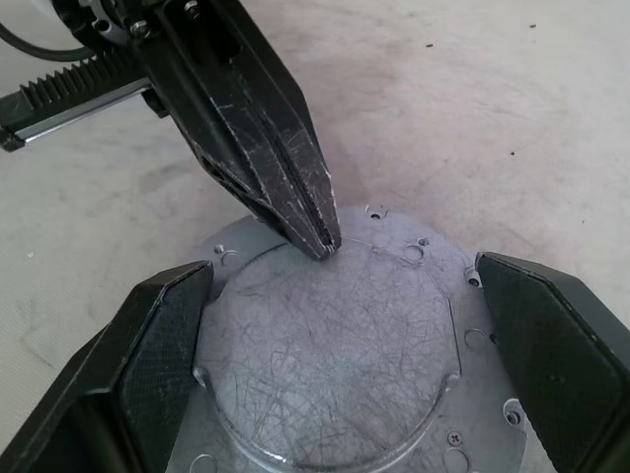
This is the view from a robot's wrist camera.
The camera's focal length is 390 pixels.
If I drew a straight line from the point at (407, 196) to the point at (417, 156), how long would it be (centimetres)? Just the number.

2.2

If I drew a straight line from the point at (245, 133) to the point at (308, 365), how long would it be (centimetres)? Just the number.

5.7

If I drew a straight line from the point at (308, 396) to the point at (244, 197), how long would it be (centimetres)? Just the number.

5.1

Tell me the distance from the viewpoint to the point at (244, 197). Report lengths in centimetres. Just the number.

10.1

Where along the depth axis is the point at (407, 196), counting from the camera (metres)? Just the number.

0.149

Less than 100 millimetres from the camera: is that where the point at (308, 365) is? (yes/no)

Yes

